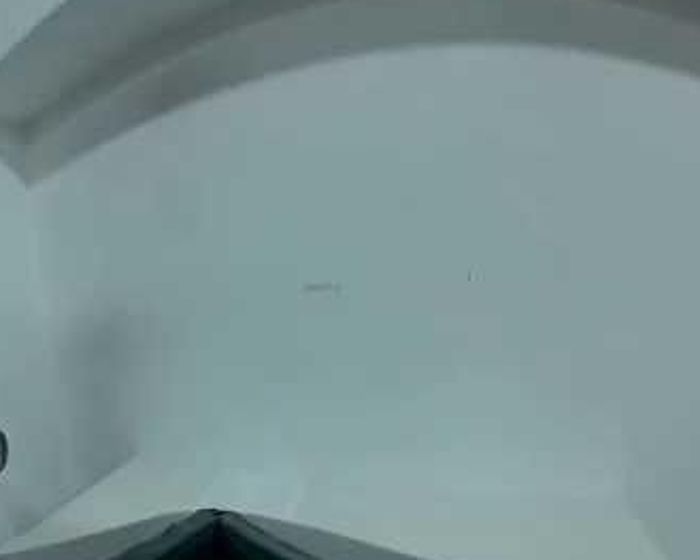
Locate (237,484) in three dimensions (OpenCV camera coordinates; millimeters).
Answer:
(-145, 293, 382)

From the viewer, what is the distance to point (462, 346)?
15.52 inches

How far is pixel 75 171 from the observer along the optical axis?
44.6 cm

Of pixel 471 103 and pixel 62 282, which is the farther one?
pixel 62 282

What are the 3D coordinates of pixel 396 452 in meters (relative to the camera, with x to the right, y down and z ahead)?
(0.073, 0.218, 0.398)

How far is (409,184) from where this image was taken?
0.401 metres

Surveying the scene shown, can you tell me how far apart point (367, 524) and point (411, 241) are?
13.32 inches

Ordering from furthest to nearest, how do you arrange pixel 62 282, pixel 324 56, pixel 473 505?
pixel 62 282, pixel 324 56, pixel 473 505

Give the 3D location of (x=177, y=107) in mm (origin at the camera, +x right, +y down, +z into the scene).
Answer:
(-235, -274, 426)

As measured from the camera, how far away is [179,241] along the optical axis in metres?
0.427

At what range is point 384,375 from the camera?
1.320 ft

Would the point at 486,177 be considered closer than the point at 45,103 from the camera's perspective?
Yes

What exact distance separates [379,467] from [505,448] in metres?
0.164

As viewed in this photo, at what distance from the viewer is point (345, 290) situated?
0.407 meters

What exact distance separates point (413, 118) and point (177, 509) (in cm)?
58.0

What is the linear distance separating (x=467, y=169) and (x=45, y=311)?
760 millimetres

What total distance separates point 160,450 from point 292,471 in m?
0.244

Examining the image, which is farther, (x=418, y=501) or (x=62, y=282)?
(x=62, y=282)

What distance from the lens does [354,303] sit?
406 millimetres

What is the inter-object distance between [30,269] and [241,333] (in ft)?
1.654

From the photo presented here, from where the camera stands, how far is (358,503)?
0.365 metres

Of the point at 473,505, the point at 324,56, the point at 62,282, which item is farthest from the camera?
the point at 62,282

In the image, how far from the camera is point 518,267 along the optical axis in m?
0.390
